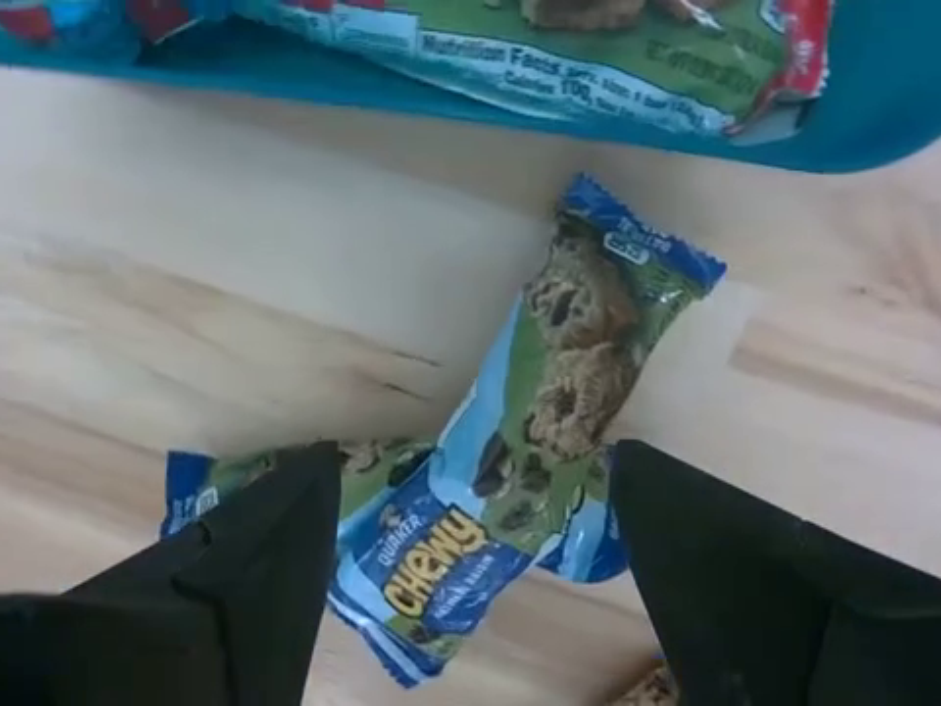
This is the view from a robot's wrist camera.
**Question:** how much sideways and how much vertical for the gripper to target the blue tray @ [887, 118]
I need it in mm.
**Answer:** The move is 64 mm to the right and 56 mm up.

**Question:** How far forward until the jaws are level with the blue tray @ [887, 118] (mm)?
**Answer:** 12 mm more.

